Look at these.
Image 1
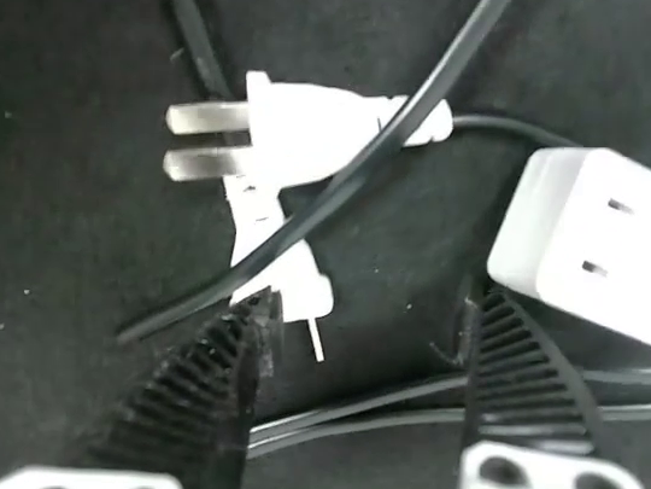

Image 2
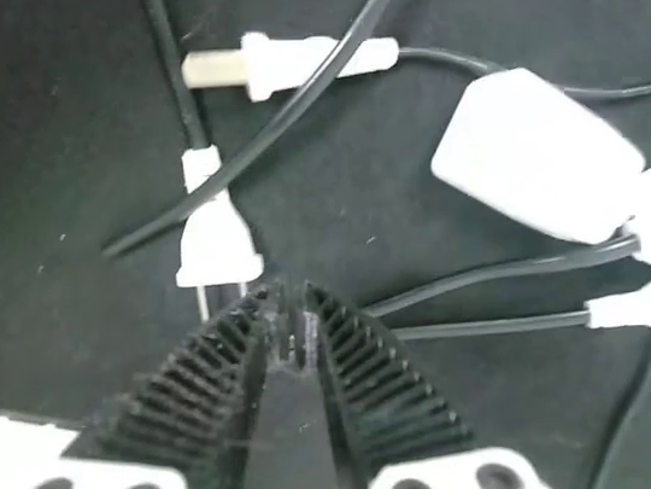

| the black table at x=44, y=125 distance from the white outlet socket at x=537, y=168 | 12.8 cm. |
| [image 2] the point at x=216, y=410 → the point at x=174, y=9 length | 9.7 cm. |
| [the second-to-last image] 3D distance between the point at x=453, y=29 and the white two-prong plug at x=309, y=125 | 3.1 cm. |
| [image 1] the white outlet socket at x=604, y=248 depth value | 9.6 cm. |
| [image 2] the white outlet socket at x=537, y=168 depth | 13.7 cm. |
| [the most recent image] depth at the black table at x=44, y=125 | 14.5 cm. |
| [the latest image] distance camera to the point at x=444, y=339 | 17.6 cm. |
